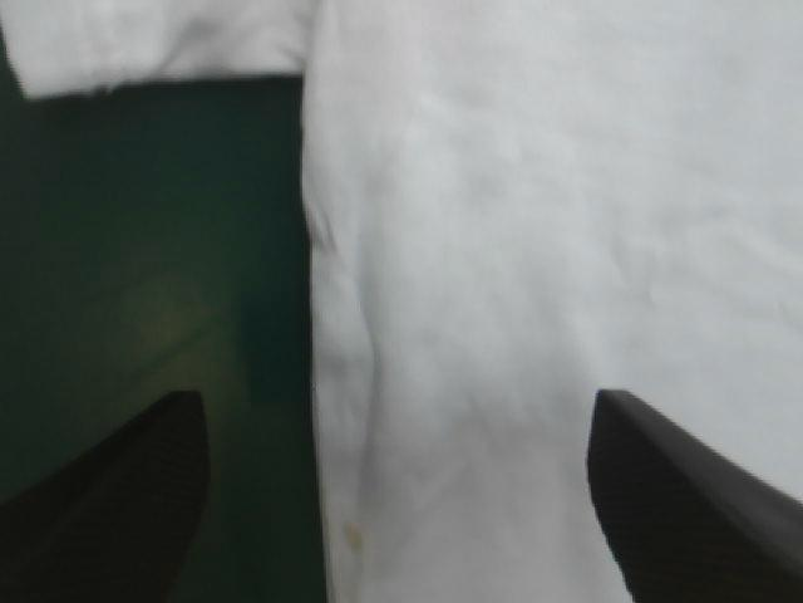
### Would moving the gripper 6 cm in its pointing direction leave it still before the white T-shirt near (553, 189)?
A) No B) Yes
A

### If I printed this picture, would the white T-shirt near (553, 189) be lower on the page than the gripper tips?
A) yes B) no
B

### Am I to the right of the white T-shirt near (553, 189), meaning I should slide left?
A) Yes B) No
B

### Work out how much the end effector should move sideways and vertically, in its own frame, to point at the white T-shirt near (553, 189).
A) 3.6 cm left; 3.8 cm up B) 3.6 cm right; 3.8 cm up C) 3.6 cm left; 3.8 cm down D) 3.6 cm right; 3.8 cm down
B

